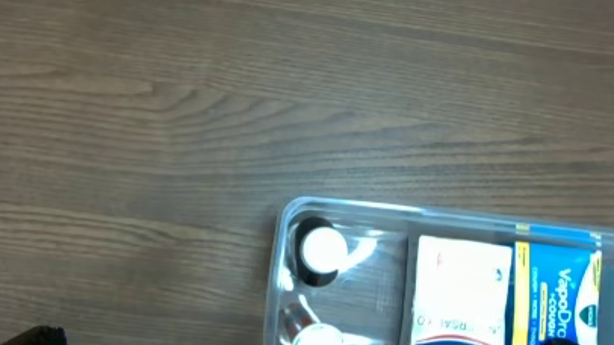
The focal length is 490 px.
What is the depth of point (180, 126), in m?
0.438
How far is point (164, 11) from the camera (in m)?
0.453
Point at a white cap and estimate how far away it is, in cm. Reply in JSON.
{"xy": [322, 245], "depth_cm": 31.9}
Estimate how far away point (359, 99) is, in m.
0.462
